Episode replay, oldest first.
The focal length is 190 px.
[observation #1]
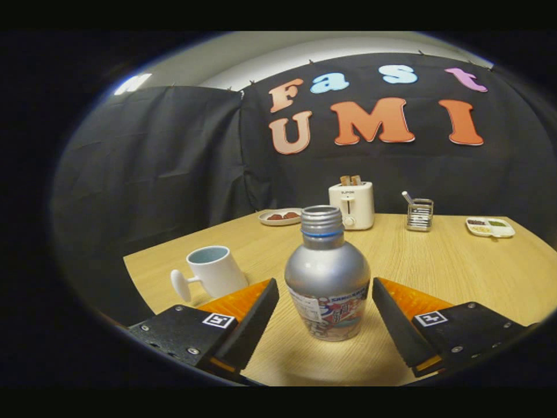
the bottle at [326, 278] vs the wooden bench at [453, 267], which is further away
the wooden bench
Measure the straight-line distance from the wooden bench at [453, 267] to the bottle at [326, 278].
29.7 centimeters
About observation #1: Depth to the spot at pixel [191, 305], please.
27.5 centimeters
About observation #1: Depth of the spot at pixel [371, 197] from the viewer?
50.9 centimeters
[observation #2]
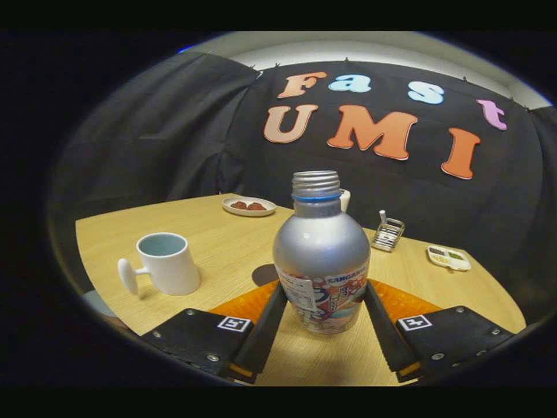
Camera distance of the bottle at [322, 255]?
9.6 centimeters
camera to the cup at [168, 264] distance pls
20.9 centimeters
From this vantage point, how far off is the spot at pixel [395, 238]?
46.2 centimeters
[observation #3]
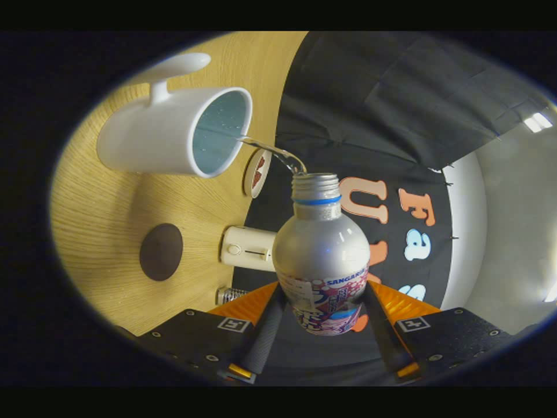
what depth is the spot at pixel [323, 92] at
64.8 centimeters
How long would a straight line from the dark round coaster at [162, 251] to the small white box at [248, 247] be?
28.7 centimeters
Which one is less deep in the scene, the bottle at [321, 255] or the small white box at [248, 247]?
the bottle
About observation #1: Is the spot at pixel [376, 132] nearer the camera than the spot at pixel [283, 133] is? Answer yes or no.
yes
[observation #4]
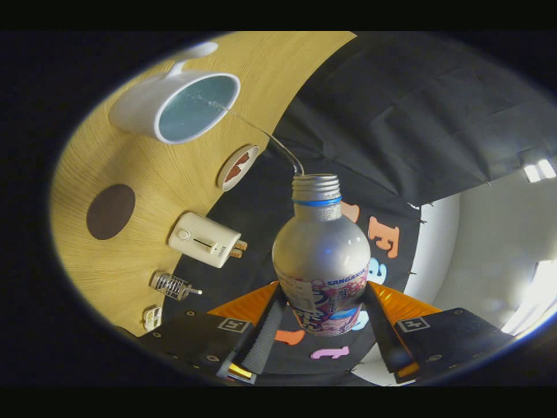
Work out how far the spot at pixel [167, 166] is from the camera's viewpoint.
27.6 centimeters
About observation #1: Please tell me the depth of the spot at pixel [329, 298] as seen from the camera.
11.8 centimeters
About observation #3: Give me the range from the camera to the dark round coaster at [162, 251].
21.4 centimeters
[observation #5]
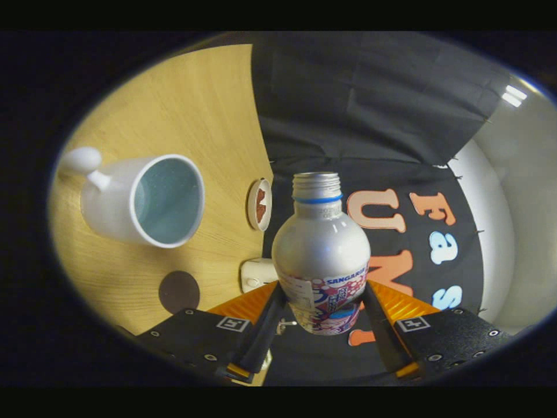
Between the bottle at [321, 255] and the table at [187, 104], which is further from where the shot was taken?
the table
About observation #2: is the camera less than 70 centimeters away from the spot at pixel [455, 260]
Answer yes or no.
yes
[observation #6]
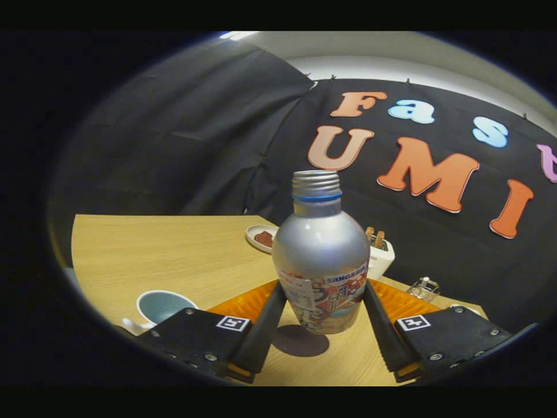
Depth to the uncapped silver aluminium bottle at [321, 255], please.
9.5 centimeters
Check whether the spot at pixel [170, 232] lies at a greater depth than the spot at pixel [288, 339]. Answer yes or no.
yes
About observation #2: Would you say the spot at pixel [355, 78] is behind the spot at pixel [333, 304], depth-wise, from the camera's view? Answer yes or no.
yes
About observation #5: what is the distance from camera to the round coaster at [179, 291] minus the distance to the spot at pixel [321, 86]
-33.4 centimeters
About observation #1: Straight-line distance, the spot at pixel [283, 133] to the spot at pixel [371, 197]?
68.5 centimeters
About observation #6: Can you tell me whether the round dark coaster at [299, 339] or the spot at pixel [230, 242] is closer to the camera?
the round dark coaster at [299, 339]
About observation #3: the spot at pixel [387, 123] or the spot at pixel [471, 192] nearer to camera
the spot at pixel [387, 123]
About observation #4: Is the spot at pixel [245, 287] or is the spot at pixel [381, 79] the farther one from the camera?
the spot at pixel [245, 287]
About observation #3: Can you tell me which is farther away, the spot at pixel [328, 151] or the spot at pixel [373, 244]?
the spot at pixel [328, 151]
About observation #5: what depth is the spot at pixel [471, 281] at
50.4 centimeters
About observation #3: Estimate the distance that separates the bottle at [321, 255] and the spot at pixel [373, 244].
82.2 centimeters
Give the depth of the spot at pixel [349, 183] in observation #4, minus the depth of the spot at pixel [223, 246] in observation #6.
44.1 centimeters
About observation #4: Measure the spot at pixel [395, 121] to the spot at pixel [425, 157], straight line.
25.8 centimeters
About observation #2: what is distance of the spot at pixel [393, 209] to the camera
69.9 centimeters
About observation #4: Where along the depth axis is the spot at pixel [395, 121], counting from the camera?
59.4 centimeters
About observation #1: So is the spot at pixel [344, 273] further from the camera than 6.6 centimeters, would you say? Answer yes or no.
yes
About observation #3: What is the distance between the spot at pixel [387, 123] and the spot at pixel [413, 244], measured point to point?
71.1 centimeters
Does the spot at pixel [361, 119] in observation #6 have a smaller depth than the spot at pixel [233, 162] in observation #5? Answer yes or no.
no
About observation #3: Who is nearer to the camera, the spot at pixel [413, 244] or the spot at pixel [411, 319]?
the spot at pixel [411, 319]
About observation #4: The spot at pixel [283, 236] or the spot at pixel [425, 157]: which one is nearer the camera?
the spot at pixel [283, 236]
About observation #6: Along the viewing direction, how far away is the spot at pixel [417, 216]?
55.6 centimeters
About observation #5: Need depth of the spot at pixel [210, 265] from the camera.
35.8 centimeters
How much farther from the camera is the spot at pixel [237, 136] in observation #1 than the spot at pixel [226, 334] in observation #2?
101.1 centimeters
